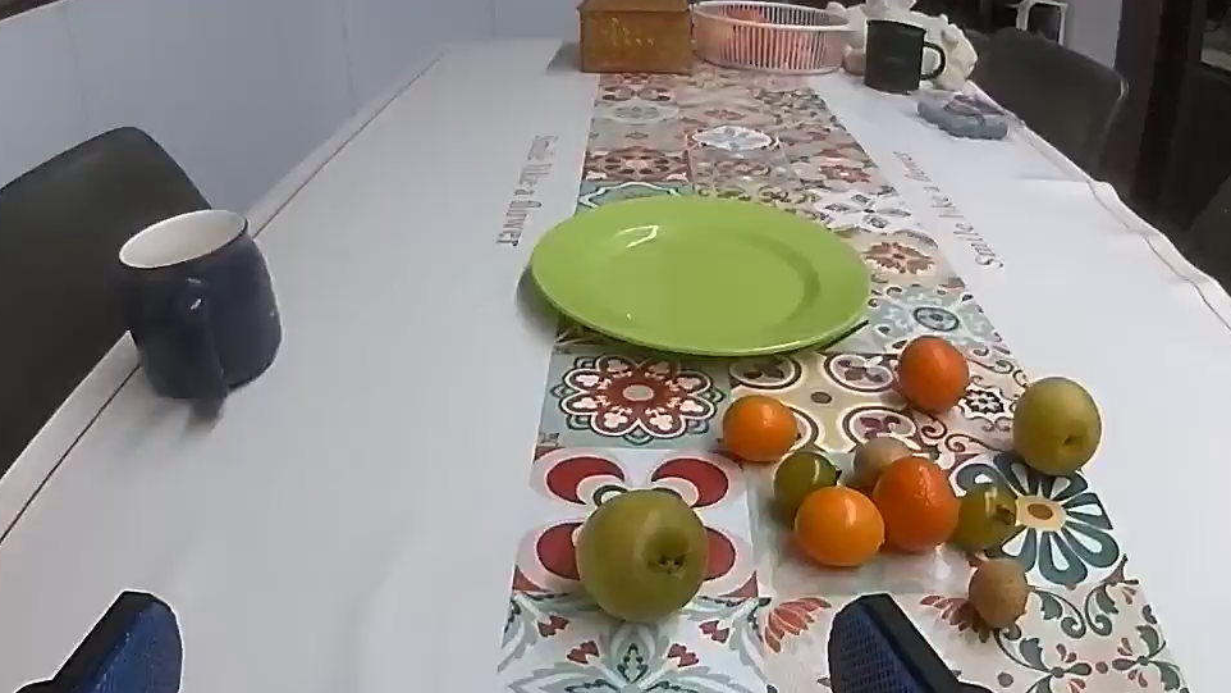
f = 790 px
<question>Any idea which is longer in real life, the dark blue mug or the green apple?</question>
<answer>The dark blue mug.</answer>
<question>For a robot that picked up the small brown fruit @ (1001, 592), which way would it carry it to reach the green apple, left or right in the frame?</question>
<answer>Left.</answer>
<question>Right or left: which way would the yellowish pear need to move to be horizontally centred in the frame?</question>
<answer>Left.</answer>
